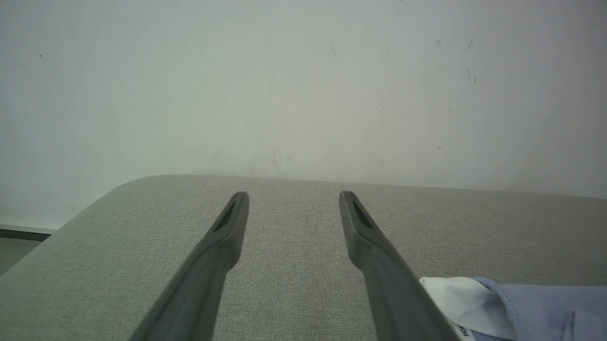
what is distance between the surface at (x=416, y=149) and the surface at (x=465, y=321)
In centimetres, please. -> 41.9 centimetres.
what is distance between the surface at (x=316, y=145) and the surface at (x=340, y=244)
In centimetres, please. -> 31.8 centimetres.
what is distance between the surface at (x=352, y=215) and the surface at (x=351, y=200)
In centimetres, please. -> 1.1 centimetres.
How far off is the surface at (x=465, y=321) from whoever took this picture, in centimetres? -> 19.2 centimetres.
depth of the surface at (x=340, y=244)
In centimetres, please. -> 27.6 centimetres.
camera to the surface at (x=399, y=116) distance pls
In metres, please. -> 0.517 metres.
